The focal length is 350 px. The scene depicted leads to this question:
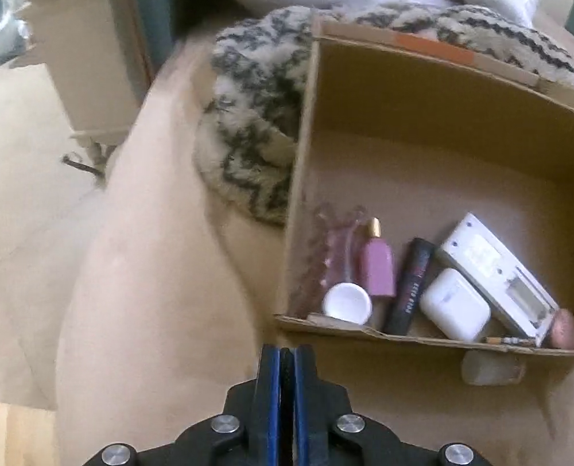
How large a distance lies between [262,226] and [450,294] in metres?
0.157

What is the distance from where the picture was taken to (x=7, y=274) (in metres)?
0.765

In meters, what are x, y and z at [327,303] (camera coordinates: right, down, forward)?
(0.023, 0.039, 0.193)

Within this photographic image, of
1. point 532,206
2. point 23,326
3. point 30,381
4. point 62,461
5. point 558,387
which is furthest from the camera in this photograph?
point 23,326

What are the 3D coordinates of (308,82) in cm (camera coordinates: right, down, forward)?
(1.3, -9.0, 19.8)

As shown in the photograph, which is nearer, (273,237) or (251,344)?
(251,344)

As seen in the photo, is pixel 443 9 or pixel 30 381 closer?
pixel 443 9

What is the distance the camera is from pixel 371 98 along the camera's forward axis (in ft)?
0.839

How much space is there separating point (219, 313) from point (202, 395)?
0.060 m

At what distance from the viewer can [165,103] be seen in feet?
1.344

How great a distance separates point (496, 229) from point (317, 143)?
0.176 m

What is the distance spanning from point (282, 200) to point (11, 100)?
74.32 inches

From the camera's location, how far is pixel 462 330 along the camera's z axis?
227 millimetres

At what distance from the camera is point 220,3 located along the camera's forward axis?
58.3 centimetres

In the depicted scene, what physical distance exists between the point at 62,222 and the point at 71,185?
0.485 ft

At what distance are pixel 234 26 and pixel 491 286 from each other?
1.463 feet

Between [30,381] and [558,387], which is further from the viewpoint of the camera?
[30,381]

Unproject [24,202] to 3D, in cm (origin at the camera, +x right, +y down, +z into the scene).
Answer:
(-84.3, -11.6, 91.3)

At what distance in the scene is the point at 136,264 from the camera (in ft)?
0.875

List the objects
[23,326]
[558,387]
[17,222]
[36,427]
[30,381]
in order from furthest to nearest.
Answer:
[17,222] → [23,326] → [30,381] → [36,427] → [558,387]

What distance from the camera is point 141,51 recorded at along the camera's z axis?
44.7 cm

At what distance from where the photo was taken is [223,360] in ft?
0.734

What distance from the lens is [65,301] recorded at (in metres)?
0.735
